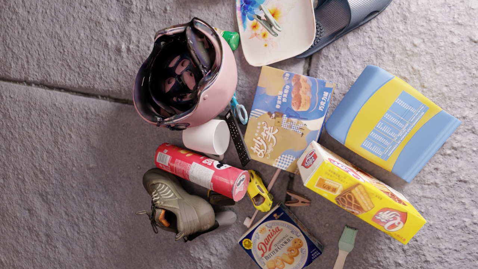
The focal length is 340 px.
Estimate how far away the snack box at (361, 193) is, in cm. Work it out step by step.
Opposite edges: (299, 157), (419, 229)
True size across the view ≈ 26.7 cm
Apparent size = √((419 − 299)² + (229 − 157)²) = 140 px
Depth = focal length × true size / apparent size = 340 × 26.7 / 140 = 64.8 cm
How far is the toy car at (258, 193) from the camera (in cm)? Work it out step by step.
Opposite edges: (247, 171), (270, 209)
True size across the view ≈ 10.3 cm
Apparent size = √((270 − 247)² + (209 − 171)²) = 44 px
Depth = focal length × true size / apparent size = 340 × 10.3 / 44 = 79.6 cm
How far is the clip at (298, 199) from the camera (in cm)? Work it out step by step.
Opposite edges: (285, 201), (309, 205)
True size across the view ≈ 5.6 cm
Apparent size = √((309 − 285)² + (205 − 201)²) = 24 px
Depth = focal length × true size / apparent size = 340 × 5.6 / 24 = 79.3 cm
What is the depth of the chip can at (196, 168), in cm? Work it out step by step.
Opposite edges: (155, 155), (247, 188)
True size across the view ≈ 23.2 cm
Apparent size = √((247 − 155)² + (188 − 155)²) = 98 px
Depth = focal length × true size / apparent size = 340 × 23.2 / 98 = 80.5 cm
